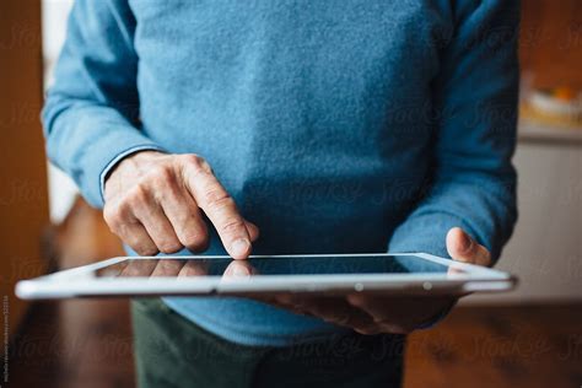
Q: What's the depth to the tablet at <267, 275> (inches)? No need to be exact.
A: 19
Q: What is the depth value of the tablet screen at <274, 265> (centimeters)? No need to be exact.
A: 54
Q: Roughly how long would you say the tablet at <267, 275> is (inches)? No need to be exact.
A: 12
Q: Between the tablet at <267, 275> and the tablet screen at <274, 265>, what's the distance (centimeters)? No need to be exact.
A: 4
